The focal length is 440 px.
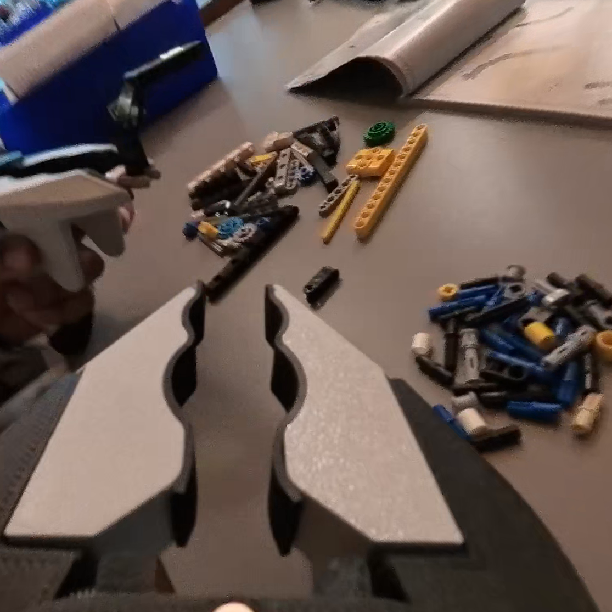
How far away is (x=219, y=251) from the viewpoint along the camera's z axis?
0.995ft

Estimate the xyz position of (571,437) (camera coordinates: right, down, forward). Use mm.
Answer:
(87, 45, 164)

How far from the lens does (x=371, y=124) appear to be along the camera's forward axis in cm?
35.8

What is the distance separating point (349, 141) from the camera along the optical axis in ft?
1.16

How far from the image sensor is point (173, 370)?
9.2cm

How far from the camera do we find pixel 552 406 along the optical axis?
166mm

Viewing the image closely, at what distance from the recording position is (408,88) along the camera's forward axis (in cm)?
35.0

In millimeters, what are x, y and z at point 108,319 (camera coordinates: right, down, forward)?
(-145, 10, 298)

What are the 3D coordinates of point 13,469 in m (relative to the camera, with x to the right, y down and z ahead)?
(-0.048, 0.027, 0.064)

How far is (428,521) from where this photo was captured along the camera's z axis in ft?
0.22

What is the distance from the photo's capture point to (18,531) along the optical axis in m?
0.06

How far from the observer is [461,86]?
1.112ft
